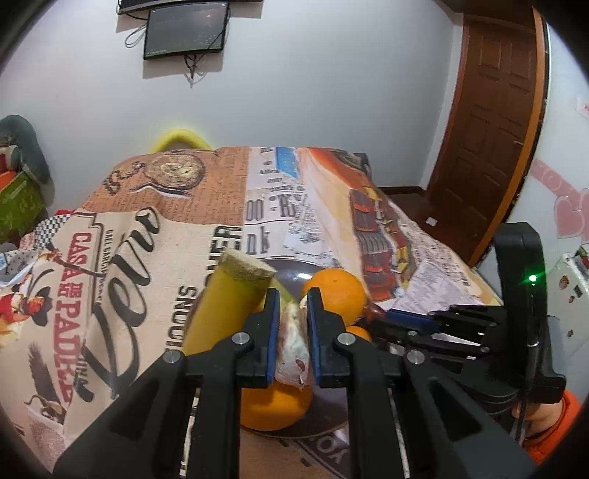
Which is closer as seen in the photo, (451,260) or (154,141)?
(451,260)

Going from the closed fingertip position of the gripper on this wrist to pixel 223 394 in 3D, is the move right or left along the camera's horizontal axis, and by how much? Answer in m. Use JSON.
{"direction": "left", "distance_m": 0.020}

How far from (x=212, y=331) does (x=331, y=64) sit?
142.6 cm

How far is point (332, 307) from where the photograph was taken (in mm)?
192

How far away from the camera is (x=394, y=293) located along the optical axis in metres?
0.263

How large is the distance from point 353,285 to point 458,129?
2078 millimetres

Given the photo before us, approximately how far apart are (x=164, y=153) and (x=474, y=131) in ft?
6.876

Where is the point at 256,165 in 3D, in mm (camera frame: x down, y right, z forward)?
(-158, -86, 476)

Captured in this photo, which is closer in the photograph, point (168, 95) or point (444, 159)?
point (168, 95)

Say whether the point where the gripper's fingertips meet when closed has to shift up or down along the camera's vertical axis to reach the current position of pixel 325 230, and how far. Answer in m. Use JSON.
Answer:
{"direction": "up", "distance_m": 0.046}

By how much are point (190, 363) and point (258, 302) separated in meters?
0.066

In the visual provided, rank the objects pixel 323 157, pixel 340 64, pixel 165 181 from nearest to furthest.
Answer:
pixel 165 181
pixel 323 157
pixel 340 64

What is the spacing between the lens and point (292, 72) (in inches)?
39.50

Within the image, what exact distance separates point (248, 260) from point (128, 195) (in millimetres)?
330

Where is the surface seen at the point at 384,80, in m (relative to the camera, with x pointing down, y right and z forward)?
(-1.072, 0.614, 1.193)

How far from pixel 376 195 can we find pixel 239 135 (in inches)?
37.37

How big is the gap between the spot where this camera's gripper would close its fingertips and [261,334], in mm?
50

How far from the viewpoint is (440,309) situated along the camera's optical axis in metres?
0.246

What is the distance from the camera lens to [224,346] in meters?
0.072

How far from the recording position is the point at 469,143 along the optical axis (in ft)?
4.489

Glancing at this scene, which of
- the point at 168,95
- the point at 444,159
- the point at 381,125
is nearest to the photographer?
the point at 168,95

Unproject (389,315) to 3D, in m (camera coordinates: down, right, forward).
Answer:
(0.073, 0.088, 0.190)

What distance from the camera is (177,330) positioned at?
18.8 centimetres

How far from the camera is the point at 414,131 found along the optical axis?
5.142ft

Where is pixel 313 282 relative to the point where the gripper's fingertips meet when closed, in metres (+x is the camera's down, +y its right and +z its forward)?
(0.008, 0.018, 0.080)

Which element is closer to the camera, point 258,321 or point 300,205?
point 258,321

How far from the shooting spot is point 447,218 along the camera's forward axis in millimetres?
1725
